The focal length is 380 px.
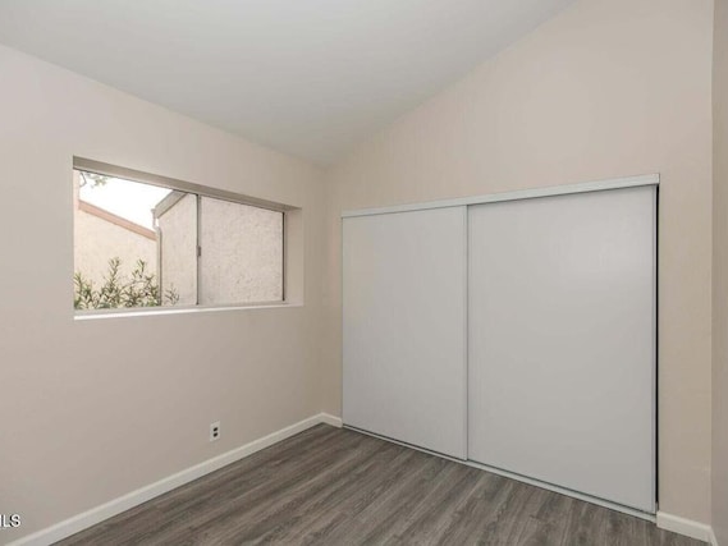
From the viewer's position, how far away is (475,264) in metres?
2.78

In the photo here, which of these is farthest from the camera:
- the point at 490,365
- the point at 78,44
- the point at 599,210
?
the point at 490,365

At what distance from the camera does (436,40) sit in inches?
95.6

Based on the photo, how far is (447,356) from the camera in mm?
2891

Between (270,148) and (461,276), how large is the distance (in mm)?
1843

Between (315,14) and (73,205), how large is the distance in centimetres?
166

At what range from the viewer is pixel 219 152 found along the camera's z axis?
276cm

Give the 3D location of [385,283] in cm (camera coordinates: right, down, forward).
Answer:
(19, 9, 323)

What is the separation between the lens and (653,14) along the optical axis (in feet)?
7.00

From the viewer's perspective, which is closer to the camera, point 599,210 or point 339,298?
point 599,210

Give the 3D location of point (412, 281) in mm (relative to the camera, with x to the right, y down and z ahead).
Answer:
(395, 71, 3077)

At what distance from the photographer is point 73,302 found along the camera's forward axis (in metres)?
2.09

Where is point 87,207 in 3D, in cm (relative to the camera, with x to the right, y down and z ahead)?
(-161, -38, 228)

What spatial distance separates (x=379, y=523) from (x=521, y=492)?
97cm

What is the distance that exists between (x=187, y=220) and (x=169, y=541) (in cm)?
197

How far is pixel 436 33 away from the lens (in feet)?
7.80

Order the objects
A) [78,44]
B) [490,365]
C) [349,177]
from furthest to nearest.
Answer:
[349,177]
[490,365]
[78,44]

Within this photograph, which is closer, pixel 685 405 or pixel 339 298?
pixel 685 405

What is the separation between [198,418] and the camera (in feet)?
8.71

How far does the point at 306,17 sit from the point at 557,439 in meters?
2.92

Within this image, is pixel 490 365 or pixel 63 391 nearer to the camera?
pixel 63 391

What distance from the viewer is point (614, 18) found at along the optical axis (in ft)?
7.42

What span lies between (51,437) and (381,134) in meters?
2.96
